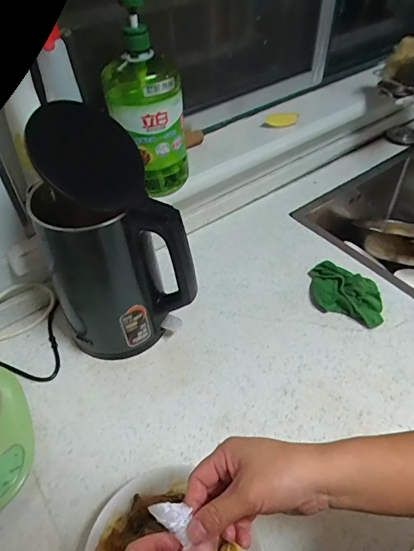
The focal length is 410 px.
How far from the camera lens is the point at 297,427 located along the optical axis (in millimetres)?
543

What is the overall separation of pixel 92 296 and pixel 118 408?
0.160 meters

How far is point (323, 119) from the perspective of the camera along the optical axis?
0.823 meters

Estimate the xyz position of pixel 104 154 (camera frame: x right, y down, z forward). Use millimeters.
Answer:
(-118, -140, 475)

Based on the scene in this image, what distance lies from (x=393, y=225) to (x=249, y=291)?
0.492m

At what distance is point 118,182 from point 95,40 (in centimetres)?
35.0

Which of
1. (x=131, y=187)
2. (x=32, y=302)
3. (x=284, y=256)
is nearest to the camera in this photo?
(x=131, y=187)

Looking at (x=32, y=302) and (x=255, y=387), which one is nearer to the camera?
(x=255, y=387)

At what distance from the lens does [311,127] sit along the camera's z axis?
2.721 ft

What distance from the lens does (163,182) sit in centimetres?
66.0

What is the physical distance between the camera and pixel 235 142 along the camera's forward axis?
774 millimetres

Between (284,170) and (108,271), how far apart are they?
49.4 cm

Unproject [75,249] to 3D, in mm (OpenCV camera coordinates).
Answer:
(-161, -32, 506)

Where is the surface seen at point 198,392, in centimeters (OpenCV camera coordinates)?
(-1.2, 16.4, 57.9)

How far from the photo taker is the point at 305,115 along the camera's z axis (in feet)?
2.678

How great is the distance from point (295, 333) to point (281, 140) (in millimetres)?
409

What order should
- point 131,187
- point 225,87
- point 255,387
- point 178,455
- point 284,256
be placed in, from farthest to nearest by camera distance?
1. point 225,87
2. point 284,256
3. point 255,387
4. point 178,455
5. point 131,187

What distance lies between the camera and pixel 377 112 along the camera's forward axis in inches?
35.10

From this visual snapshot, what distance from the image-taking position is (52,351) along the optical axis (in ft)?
2.062

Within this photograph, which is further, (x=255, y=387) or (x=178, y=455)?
(x=255, y=387)

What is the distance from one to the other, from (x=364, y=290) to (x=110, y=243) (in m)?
0.402

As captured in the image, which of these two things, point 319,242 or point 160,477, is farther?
point 319,242

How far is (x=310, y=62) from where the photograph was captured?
0.883 meters
